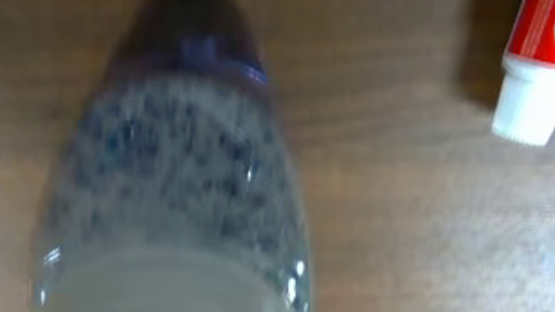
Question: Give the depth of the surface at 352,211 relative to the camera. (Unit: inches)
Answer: The surface at 352,211 sits about 8.1 inches away.

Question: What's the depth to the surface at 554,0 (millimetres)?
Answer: 171 millimetres from the camera.

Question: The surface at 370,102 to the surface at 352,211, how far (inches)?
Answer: Looks like 1.5 inches.

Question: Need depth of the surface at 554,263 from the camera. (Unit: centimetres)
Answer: That's 22.4 centimetres.

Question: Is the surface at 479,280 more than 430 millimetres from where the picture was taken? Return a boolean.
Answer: false

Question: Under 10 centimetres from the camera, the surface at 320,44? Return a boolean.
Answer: false

